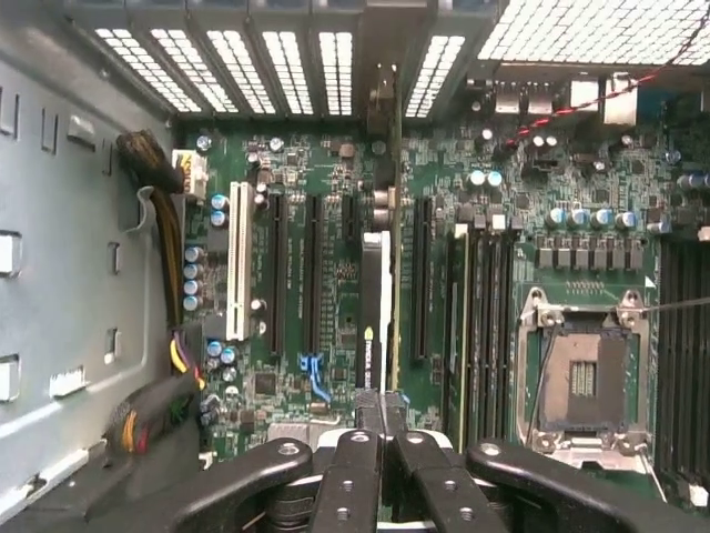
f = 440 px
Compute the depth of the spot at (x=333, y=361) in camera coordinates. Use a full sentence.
The scene depth at the spot at (x=333, y=361) is 9.9 in.
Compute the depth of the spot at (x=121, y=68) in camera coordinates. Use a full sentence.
The scene depth at the spot at (x=121, y=68) is 7.2 in.
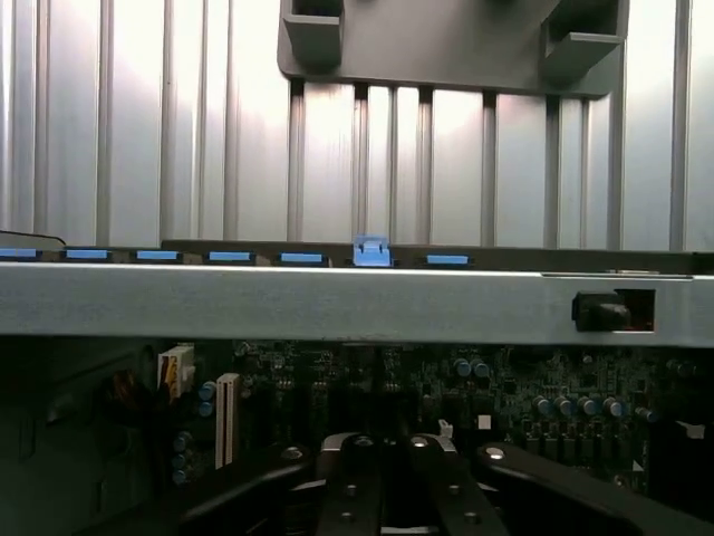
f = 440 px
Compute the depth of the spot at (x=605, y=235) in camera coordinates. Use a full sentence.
The scene depth at the spot at (x=605, y=235) is 10.6 in.
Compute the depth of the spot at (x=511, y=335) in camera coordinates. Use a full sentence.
The scene depth at the spot at (x=511, y=335) is 4.0 in.
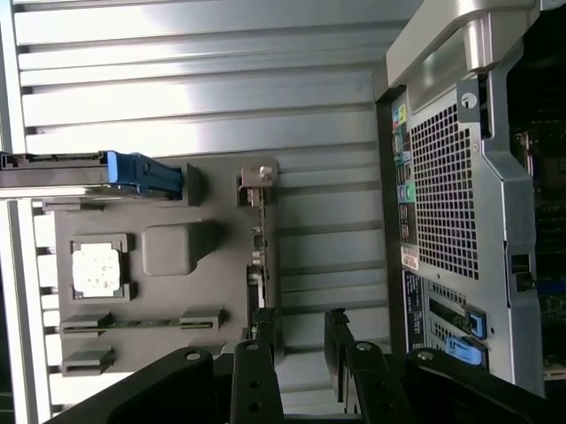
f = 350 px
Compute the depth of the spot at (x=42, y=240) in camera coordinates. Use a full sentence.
The scene depth at the spot at (x=42, y=240) is 13.6 in.
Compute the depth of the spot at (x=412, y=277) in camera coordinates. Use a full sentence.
The scene depth at the spot at (x=412, y=277) is 13.1 in.
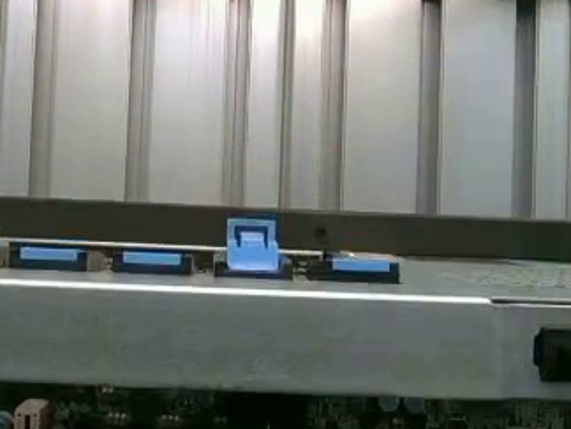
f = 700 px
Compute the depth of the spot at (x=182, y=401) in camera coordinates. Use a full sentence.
The scene depth at the spot at (x=182, y=401) is 10.3 in.
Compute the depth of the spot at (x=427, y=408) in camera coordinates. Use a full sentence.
The scene depth at the spot at (x=427, y=408) is 10.6 in.
